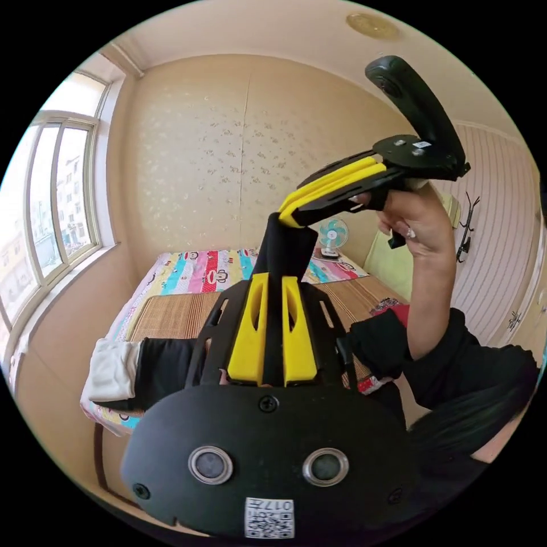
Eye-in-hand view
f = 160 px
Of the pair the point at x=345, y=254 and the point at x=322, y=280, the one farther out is the point at x=345, y=254.
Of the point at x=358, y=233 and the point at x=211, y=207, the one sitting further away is the point at x=358, y=233.
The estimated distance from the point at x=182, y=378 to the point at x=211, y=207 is 1.6 m.
